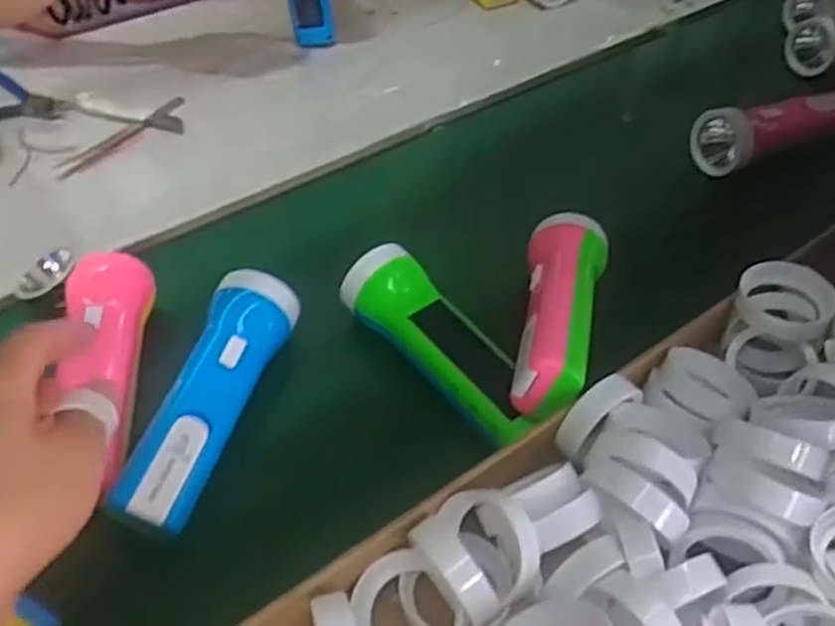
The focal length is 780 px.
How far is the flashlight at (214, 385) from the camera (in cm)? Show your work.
Opposite edges: (271, 276), (142, 523)
True span ≈ 16.1 cm
Apparent span = √((271 − 142)² + (523 − 276)²) = 279 px
Depth = focal length × true span / apparent span = 780 × 16.1 / 279 = 45.0 cm
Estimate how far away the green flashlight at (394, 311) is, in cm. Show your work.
Opposite edges: (357, 259), (529, 430)
True span ≈ 14.9 cm
Apparent span = √((529 − 357)² + (430 − 259)²) = 243 px
Depth = focal length × true span / apparent span = 780 × 14.9 / 243 = 47.8 cm
